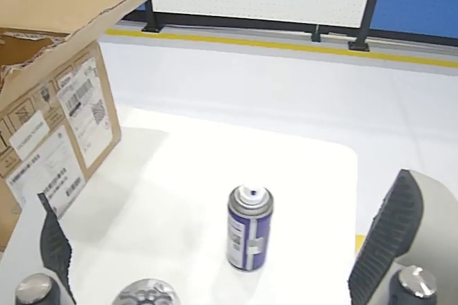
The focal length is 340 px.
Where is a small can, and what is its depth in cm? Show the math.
Position in the image: (250, 206)
Edge pixels: (227, 227), (269, 228)
Span in the image = √((269 − 227)² + (228 − 227)²) = 42 px
Actual span ≈ 3.9 cm
Depth = focal length × actual span ÷ span in the image = 340 × 3.9 ÷ 42 = 31.6 cm
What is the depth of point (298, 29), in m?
2.37
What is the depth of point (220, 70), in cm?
192.7
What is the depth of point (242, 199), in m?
0.30
